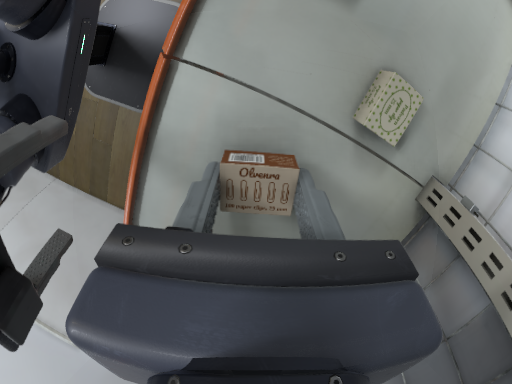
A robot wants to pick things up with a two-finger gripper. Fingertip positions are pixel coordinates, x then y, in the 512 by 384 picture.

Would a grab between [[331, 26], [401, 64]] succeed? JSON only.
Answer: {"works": false, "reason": "slips"}

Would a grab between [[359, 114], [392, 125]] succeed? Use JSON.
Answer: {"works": false, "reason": "too_narrow"}

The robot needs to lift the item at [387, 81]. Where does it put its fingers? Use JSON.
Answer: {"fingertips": [[353, 132], [412, 82]]}

